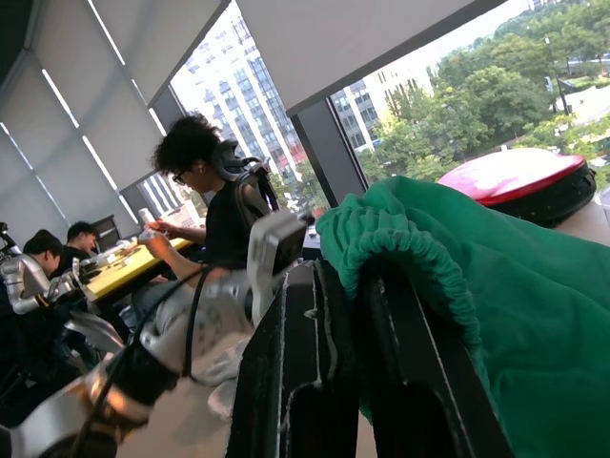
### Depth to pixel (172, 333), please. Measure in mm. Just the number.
335

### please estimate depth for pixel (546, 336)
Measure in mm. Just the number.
91

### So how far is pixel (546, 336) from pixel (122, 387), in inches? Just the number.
13.9

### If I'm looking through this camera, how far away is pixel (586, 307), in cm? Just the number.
9.3

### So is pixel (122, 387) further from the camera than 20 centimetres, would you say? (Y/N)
Y

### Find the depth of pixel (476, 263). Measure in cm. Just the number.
9.2

